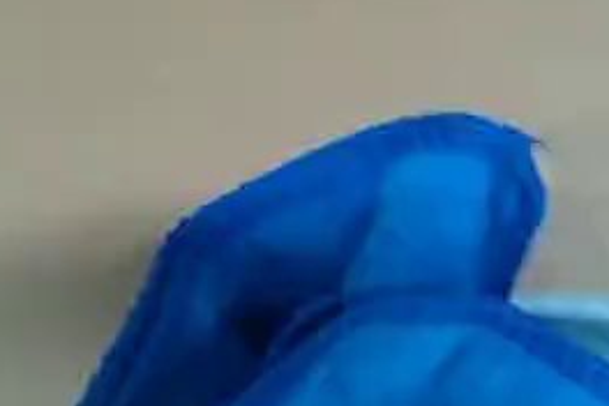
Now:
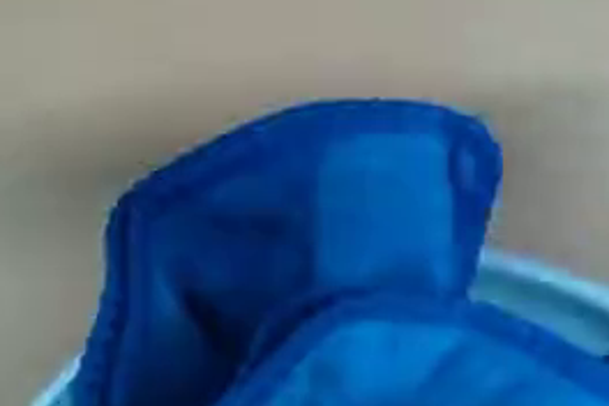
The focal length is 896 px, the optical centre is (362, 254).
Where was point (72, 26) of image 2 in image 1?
[151, 92]
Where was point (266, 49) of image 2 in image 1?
[357, 114]
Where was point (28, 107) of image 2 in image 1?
[101, 176]
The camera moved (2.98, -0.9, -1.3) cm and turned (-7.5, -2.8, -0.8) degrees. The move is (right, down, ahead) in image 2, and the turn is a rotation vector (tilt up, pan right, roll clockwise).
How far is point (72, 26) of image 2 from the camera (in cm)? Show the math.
Same point in image 1: (151, 92)
Lens distortion: small
Without the rotation = (151, 92) rotated by (7.5, 2.8, 0.8) degrees = (194, -33)
Shift in x = 194 - 72 = 122 px
Pixels from centre = 194 - 362 = -168 px
Depth = (focal length * move right - pixels from centre * move ahead) / shift = (896 * 2.98 - (-168) * (-1.3)) / 122 = (2670.08 - 218.4) / 122 = 2451.68 / 122 = 20.1 cm
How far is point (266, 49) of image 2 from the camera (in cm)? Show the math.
Same point in image 1: (357, 114)
Lens distortion: small
Without the rotation = (357, 114) rotated by (7.5, 2.8, 0.8) degrees = (404, -9)
Shift in x = 404 - 266 = 138 px
Pixels from centre = 404 - 362 = 42 px
Depth = (focal length * move right - pixels from centre * move ahead) / shift = (896 * 2.98 - 42 * (-1.3)) / 138 = (2670.08 - (-54.6)) / 138 = 2724.68 / 138 = 19.7 cm
